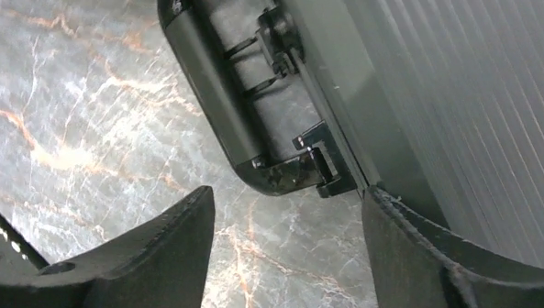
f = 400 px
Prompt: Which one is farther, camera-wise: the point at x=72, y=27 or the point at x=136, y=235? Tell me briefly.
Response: The point at x=72, y=27 is further away.

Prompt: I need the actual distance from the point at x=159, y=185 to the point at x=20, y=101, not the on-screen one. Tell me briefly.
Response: Somewhere around 3.9 in.

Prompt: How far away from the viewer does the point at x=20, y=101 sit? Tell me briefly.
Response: Looks like 9.8 in.

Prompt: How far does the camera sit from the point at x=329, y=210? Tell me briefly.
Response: Depth: 9.5 in.

